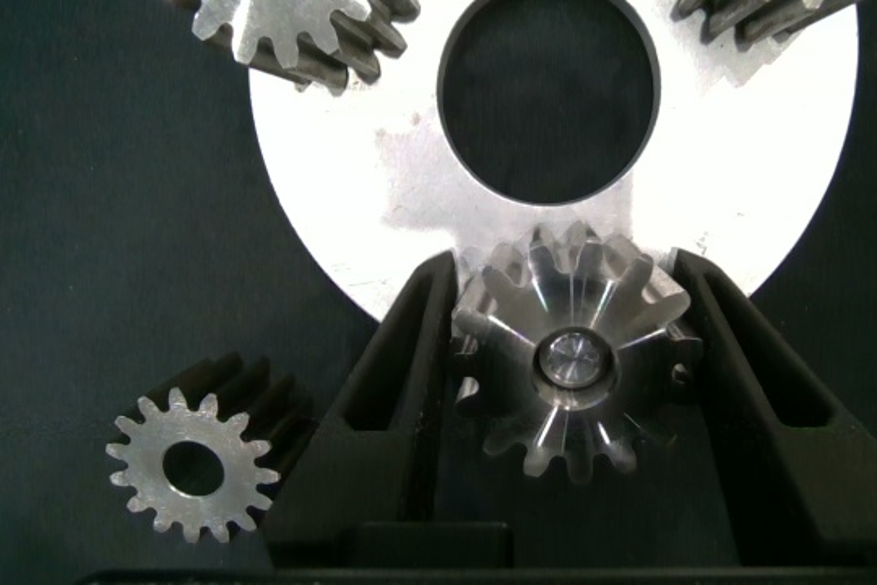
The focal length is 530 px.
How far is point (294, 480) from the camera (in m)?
0.069
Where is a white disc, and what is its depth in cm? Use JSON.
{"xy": [718, 192], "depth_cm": 11.9}
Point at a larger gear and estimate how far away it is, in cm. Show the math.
Pixel: (577, 348)
Edge pixels: (464, 290), (658, 407)
Apparent span = √((658 − 464)² + (407 − 290)²) = 227 px
Physical span ≈ 4.3 cm
Distance from the camera = focal length × physical span ÷ apparent span = 530 × 4.3 ÷ 227 = 10.0 cm
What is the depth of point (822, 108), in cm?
11.4
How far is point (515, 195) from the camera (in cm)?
13.1
